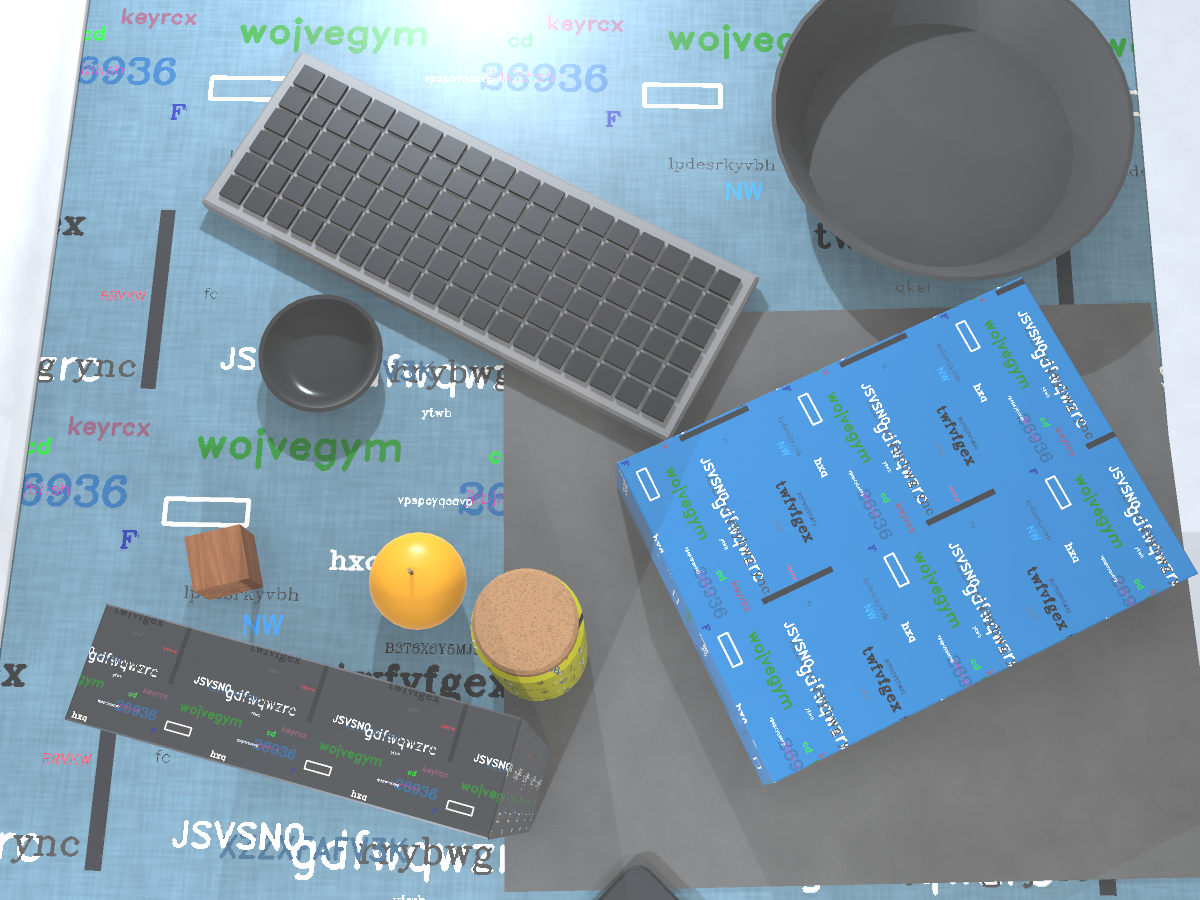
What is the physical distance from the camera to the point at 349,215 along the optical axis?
914 mm

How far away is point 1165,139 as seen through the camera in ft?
5.942

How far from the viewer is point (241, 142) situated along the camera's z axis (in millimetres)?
934

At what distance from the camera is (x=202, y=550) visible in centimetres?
83.8

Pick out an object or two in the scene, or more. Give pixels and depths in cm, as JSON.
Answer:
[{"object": "cube", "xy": [223, 562], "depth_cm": 83.6}, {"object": "bowl", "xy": [320, 353], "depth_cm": 90.3}]

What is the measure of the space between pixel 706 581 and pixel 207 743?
1.090ft

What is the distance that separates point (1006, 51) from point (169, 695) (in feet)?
2.357

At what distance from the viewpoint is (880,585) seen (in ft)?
2.632

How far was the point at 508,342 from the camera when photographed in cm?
89.0

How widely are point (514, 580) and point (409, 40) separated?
1.468ft

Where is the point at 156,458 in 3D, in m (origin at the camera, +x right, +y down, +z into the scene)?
(-0.290, 0.006, 0.890)

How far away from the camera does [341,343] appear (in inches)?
35.64

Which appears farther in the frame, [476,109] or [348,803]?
[476,109]

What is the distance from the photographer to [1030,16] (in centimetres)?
94.0

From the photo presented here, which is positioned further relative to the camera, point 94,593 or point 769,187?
point 769,187

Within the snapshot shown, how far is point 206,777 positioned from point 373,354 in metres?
0.286

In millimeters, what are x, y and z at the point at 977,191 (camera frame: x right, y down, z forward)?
(258, -177, 930)

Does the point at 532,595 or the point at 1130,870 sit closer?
the point at 532,595
